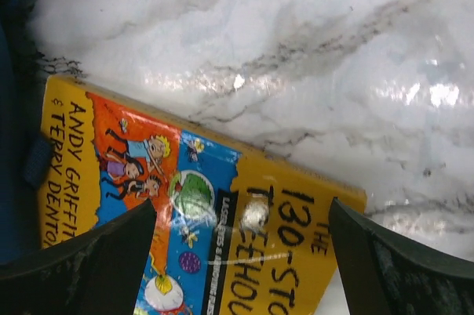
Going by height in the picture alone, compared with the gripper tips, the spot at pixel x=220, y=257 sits lower.
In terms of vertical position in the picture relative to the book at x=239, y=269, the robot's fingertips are further up.
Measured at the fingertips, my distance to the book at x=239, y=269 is 4.7 centimeters.
